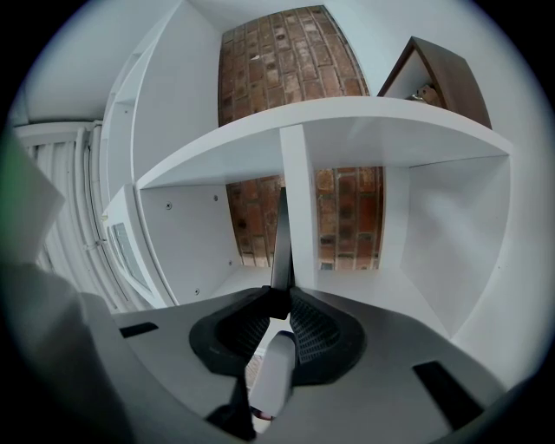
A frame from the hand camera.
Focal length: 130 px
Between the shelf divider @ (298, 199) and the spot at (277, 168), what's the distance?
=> ~15.5 cm
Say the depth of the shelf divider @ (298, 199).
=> ~8.0 cm
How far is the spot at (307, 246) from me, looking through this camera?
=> ~8.5 cm
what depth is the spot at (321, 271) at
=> ~32.8 cm
